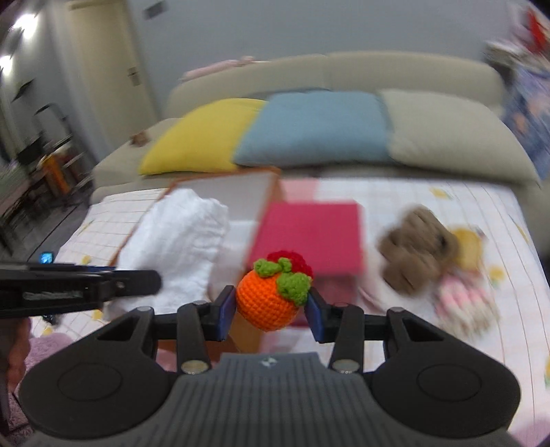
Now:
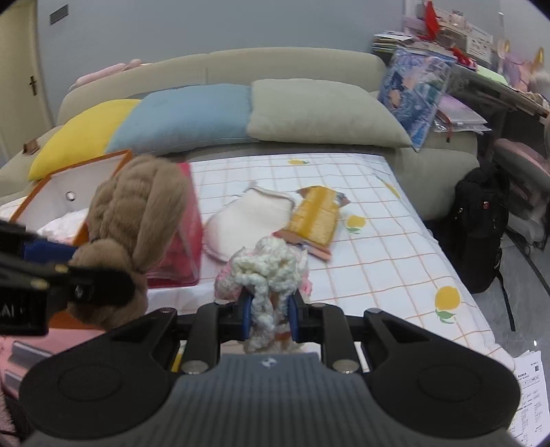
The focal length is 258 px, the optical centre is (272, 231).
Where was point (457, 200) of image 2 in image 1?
out of view
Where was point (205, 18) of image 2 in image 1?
[318, 18]
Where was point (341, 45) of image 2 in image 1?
[456, 53]
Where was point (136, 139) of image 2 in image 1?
[271, 148]
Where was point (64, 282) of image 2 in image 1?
on the gripper
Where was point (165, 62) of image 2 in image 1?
[282, 62]
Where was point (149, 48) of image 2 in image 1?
[262, 46]
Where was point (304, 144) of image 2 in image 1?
[442, 171]
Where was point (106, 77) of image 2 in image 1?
[219, 73]
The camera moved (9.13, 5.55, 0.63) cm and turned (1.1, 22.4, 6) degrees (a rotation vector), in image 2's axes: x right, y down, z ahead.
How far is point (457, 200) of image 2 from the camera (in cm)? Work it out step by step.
Match in image 1: out of view, so can't triangulate
Depth ~ 66.8 cm
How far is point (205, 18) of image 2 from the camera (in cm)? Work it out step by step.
Match in image 1: (318, 18)
Lens distortion: too large to triangulate
Depth ~ 100.2 cm
